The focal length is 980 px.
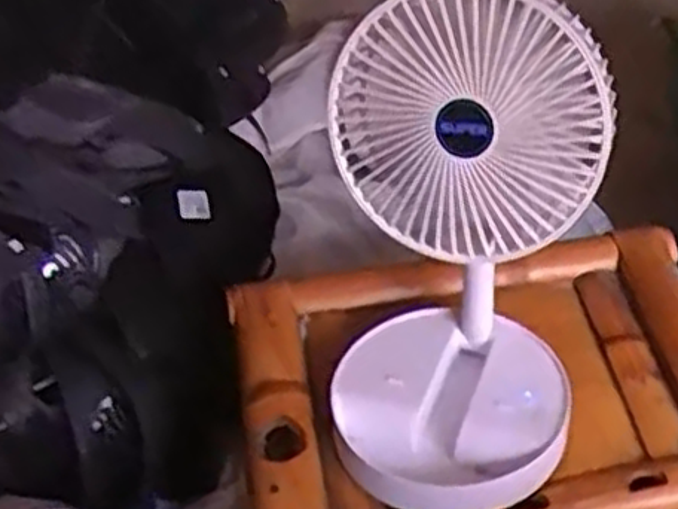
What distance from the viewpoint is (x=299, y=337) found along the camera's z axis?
0.77m

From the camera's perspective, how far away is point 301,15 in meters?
1.92

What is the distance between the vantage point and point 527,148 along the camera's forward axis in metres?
0.54

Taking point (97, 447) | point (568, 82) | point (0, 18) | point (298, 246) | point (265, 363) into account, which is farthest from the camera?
point (298, 246)

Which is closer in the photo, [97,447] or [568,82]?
[568,82]

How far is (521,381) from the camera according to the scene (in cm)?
66.8

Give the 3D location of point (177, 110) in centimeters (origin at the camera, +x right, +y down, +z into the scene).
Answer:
(-12.9, -11.7, 82.1)

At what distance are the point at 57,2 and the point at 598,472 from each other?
47.0 centimetres

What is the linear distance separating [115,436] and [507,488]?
1.359 ft

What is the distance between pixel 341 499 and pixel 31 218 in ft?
0.99

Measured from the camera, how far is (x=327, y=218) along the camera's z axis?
1.21 m

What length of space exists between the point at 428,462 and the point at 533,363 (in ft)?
0.33

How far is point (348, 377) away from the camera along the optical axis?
2.272ft

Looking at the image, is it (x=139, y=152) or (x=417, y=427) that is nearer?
(x=417, y=427)

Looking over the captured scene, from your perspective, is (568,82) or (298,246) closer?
(568,82)

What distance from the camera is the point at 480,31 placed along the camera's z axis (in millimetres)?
559

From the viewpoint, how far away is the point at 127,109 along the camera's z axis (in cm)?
78.7

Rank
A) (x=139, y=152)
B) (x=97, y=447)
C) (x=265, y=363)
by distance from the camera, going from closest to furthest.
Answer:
1. (x=265, y=363)
2. (x=139, y=152)
3. (x=97, y=447)

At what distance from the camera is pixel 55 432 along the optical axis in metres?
0.89

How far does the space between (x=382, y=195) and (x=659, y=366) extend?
0.29m

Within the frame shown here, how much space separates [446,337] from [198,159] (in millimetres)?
292

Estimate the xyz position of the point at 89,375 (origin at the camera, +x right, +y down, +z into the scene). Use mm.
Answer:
(-213, 105, 886)

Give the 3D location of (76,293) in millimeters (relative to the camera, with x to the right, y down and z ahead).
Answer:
(-221, 33, 873)
